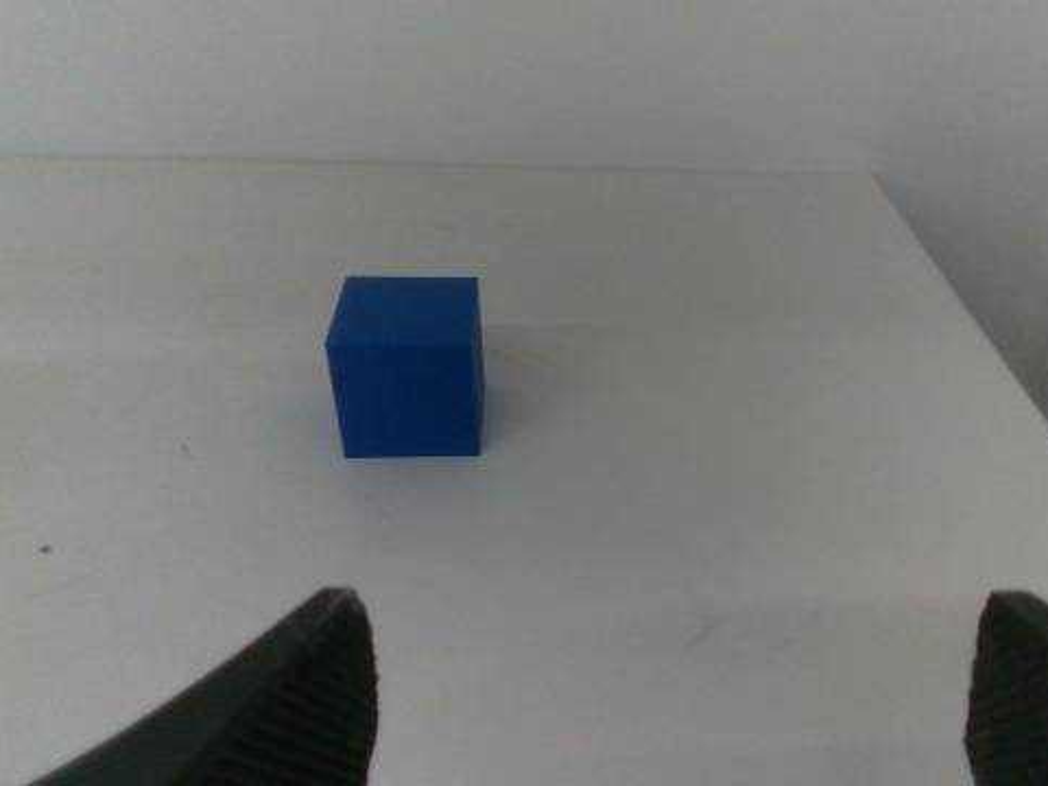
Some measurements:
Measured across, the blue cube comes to 0.054 meters.
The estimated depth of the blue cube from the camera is 0.363 meters.
